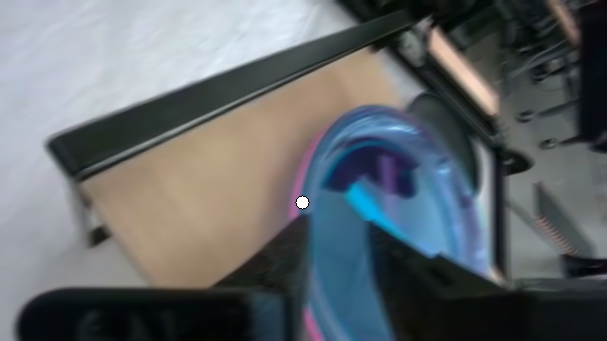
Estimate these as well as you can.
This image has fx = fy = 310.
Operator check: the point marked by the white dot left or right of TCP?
left

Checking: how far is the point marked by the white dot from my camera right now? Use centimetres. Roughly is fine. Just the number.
13

